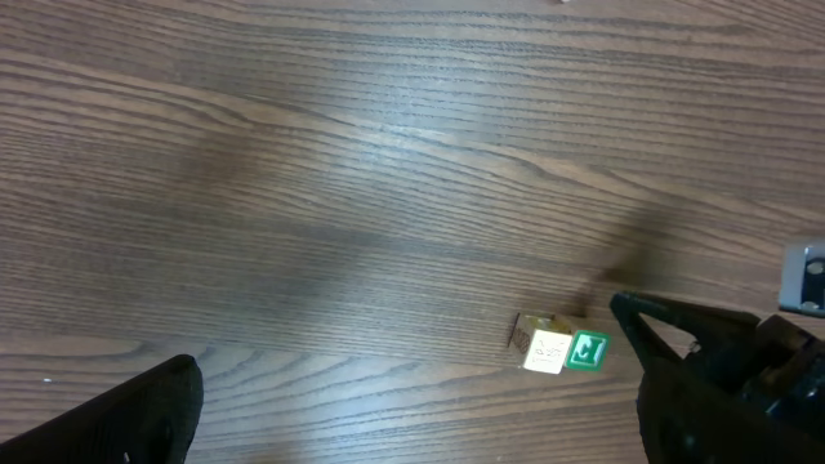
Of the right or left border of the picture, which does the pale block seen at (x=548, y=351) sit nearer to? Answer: Right.
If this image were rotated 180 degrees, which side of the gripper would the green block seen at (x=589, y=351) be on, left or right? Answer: Left.
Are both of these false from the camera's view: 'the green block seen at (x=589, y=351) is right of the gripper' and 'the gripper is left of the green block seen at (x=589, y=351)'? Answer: No.
